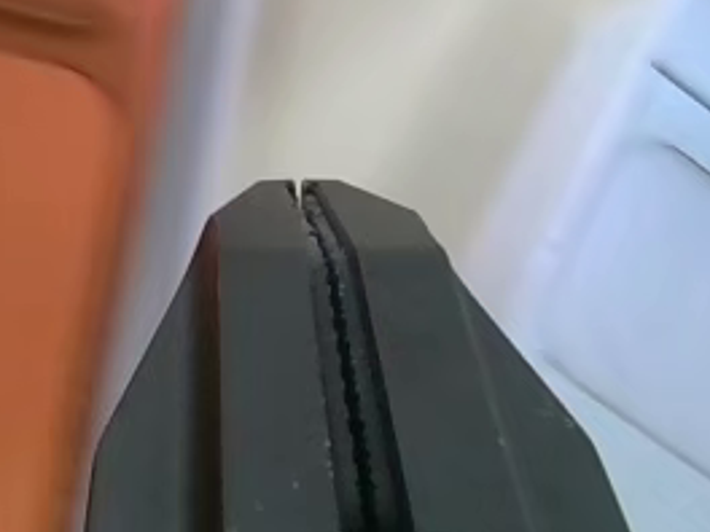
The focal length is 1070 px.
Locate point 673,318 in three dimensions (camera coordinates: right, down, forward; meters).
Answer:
(0.050, 0.008, 0.181)

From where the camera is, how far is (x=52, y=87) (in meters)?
0.125

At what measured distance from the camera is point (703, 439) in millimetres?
181

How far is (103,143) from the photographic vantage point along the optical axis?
0.128m

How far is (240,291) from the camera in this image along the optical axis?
0.073 metres

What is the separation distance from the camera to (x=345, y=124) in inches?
6.20

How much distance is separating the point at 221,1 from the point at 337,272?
0.084m

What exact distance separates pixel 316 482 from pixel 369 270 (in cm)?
1.8

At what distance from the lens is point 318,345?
0.234ft

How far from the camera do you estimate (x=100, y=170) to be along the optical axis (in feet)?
0.418

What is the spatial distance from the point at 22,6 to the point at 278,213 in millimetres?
58

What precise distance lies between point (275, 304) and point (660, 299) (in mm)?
120

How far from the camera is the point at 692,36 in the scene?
0.587 feet

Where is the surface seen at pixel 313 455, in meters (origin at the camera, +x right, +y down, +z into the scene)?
(-0.003, 0.011, 0.063)

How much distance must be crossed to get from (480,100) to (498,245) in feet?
0.075

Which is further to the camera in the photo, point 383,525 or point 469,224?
point 469,224

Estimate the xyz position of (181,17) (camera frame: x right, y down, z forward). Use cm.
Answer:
(-2.3, -3.4, 14.0)

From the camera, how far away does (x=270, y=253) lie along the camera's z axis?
0.078 m

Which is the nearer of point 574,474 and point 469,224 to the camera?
point 574,474
